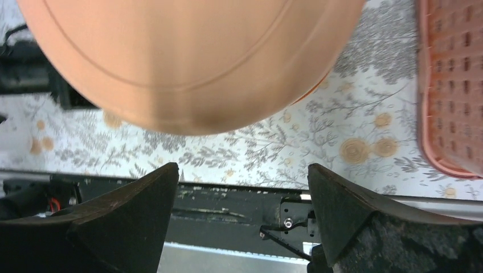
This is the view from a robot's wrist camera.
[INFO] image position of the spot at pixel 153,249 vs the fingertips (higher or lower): lower
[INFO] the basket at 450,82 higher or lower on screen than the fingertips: higher
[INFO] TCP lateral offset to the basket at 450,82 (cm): right by 22.1
